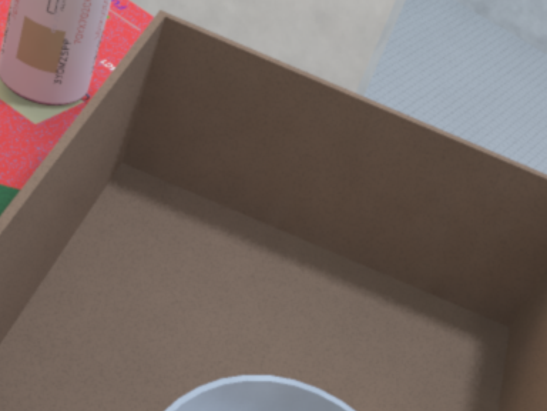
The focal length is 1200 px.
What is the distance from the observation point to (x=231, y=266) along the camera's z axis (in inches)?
30.77

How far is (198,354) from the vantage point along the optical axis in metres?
0.708

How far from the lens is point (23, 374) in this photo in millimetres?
653

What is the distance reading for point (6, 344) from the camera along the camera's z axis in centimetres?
66.6

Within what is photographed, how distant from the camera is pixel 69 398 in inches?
25.58

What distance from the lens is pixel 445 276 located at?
0.816m

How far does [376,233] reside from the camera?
2.660ft

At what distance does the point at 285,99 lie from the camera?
2.537 feet

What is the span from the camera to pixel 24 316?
688 mm
